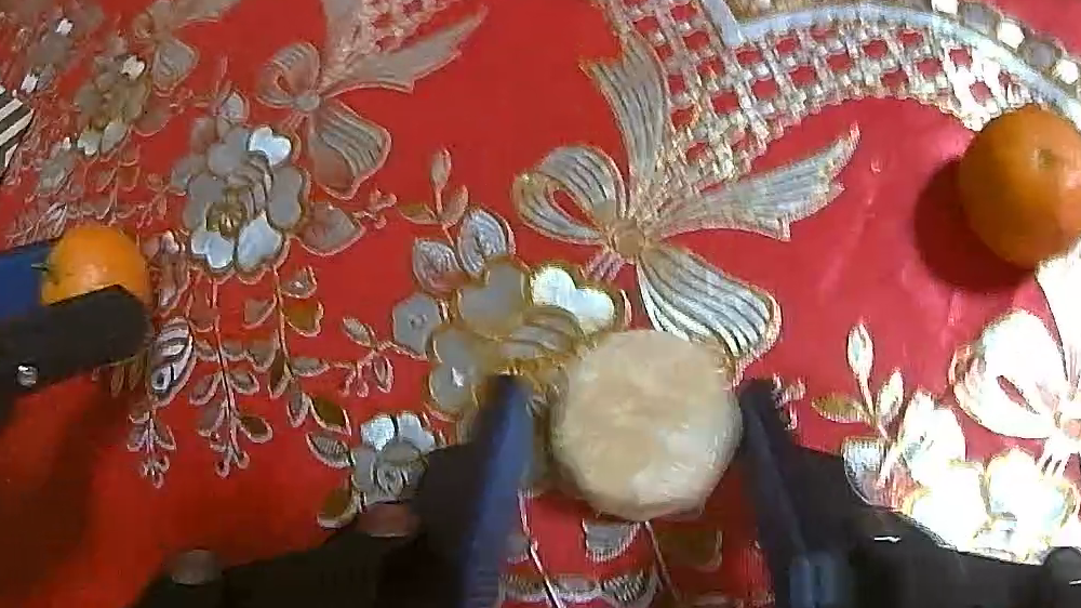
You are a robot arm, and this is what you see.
Prompt: As the image shows it, is the pale round slice @ (645, 425) left or right of the loose mandarin @ (1029, 185)?
Response: Left

Prompt: In the image, to move the pale round slice @ (645, 425) to the loose mandarin @ (1029, 185), is the direction down or up?
Response: Up

Prompt: In the robot's view, is the pale round slice @ (645, 425) narrower than 52 mm? Yes or no?
Response: Yes

